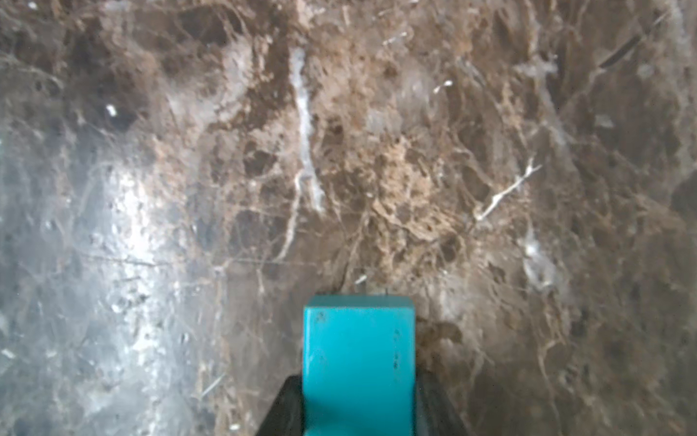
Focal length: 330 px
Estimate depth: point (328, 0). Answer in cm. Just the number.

10.0

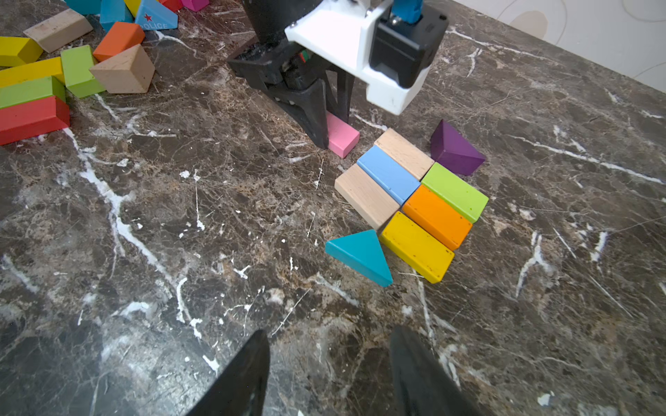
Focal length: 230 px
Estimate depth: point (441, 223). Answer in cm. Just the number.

21.3

